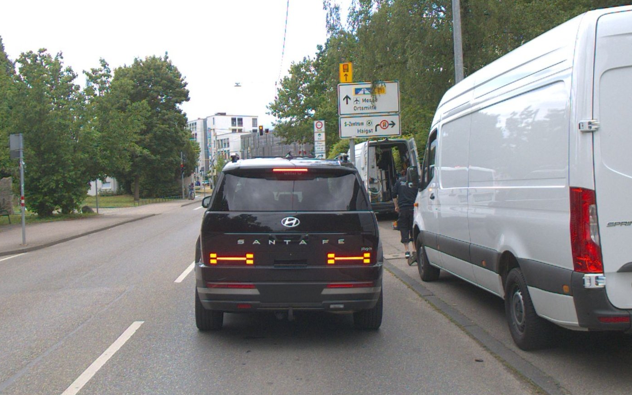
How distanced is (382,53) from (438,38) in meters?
3.09

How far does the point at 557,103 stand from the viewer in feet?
18.8

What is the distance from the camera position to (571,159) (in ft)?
17.7

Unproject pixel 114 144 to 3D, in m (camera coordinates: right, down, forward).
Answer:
(-10.02, -2.54, 36.27)

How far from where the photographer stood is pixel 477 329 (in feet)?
24.8

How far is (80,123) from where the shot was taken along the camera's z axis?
33241mm

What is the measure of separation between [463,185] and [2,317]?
558 centimetres

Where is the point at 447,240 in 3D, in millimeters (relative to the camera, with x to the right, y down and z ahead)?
(1646, 504, 9251)

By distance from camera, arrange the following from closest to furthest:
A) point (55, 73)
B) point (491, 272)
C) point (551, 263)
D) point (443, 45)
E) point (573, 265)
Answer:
point (573, 265), point (551, 263), point (491, 272), point (443, 45), point (55, 73)

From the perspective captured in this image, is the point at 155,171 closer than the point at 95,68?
No

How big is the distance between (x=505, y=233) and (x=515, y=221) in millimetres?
354

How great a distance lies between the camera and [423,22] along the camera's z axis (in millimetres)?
21227

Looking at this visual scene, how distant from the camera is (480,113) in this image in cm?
781

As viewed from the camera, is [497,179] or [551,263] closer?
[551,263]

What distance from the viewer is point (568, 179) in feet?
18.0

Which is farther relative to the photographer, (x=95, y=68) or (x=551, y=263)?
(x=95, y=68)

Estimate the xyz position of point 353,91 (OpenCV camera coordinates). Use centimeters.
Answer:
(123, -333, 2409)

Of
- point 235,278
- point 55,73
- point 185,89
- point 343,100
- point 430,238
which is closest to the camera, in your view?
point 235,278

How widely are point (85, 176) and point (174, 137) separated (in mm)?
25535

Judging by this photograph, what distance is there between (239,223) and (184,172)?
2493 inches

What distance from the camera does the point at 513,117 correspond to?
264 inches

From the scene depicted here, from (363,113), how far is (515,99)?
1748 cm

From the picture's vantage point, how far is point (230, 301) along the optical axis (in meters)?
6.70
